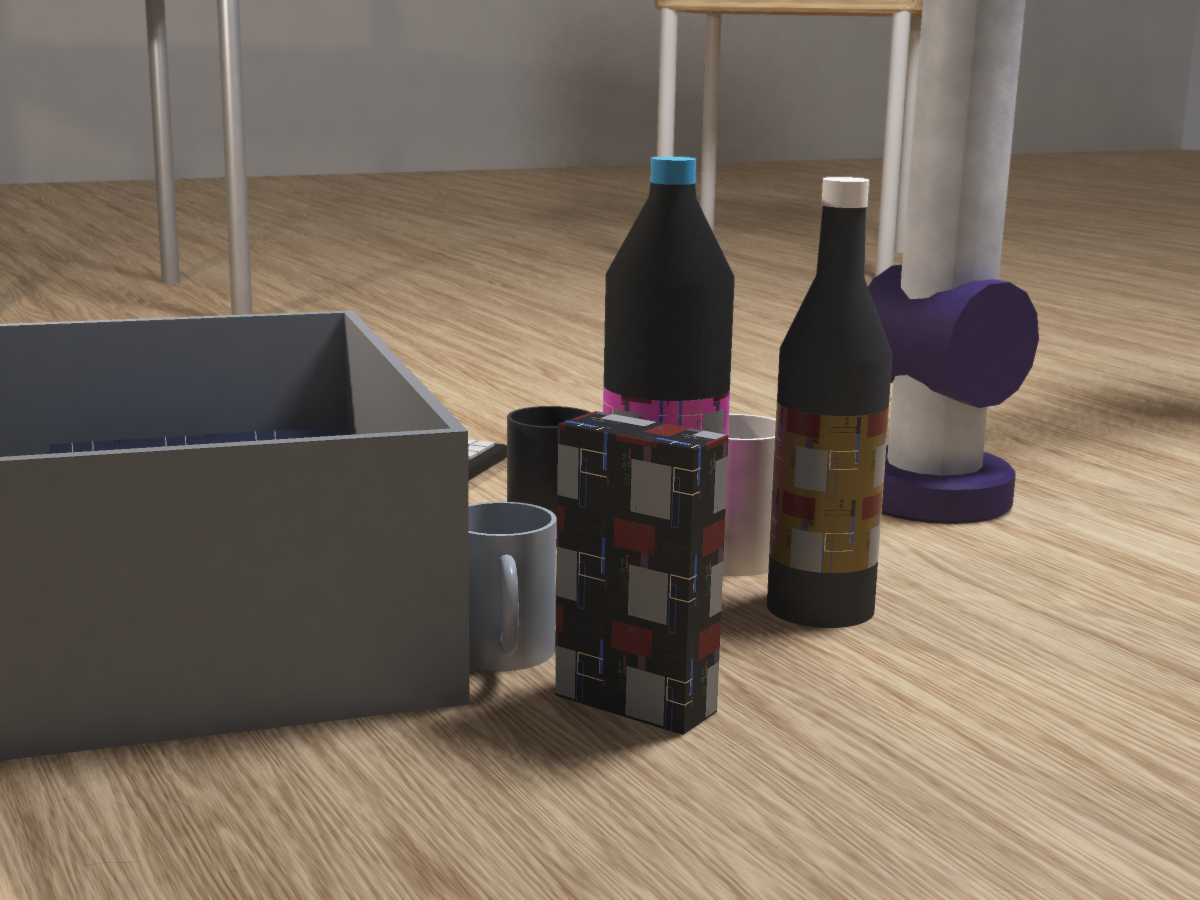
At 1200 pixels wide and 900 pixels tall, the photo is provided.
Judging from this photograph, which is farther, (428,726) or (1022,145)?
(1022,145)

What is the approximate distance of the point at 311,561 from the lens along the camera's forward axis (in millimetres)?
862

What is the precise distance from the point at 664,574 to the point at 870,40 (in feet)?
14.69

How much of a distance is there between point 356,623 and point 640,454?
0.19 m

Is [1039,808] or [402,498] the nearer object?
[1039,808]

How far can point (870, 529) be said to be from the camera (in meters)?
1.04

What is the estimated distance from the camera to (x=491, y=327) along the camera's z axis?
2.08 metres

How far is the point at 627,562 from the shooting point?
2.876ft

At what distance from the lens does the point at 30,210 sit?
3.28 metres

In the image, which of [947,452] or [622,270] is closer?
[622,270]

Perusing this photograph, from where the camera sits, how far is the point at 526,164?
14.802ft

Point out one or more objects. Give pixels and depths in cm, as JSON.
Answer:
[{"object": "box", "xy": [640, 568], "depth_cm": 87.2}]

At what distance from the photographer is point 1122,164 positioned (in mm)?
5074

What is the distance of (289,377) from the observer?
122.6cm

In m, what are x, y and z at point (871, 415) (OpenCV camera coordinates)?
(0.180, -0.023, 1.012)

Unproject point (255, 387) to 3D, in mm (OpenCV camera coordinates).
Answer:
(-276, -50, 1220)

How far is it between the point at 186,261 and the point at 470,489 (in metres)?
1.45

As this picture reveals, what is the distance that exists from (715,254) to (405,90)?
11.253 ft
